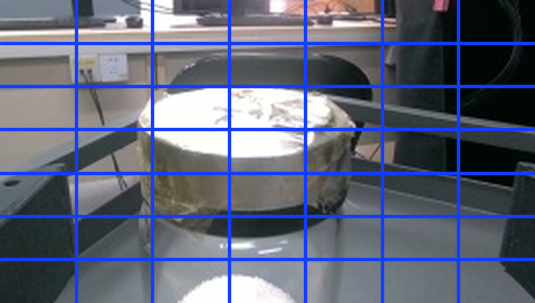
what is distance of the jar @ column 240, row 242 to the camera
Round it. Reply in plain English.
I'd estimate 4 inches.
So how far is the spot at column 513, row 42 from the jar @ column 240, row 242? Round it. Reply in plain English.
They're about 60 inches apart.
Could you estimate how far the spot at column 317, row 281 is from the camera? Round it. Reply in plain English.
It's about 5 inches away.
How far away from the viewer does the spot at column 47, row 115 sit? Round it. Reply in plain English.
Close to 54 inches.
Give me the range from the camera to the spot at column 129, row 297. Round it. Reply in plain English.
Maybe 8 inches.
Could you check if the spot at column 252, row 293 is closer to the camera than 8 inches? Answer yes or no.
yes
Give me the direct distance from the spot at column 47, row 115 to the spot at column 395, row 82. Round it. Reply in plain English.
That's roughly 51 inches.
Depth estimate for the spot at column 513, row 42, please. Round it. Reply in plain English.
Estimated at 55 inches.
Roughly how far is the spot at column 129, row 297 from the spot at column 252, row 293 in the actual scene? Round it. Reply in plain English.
I'd say 5 inches.
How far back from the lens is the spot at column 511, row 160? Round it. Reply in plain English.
Its depth is about 62 inches.
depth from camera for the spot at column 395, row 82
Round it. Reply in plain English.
That's 72 inches.
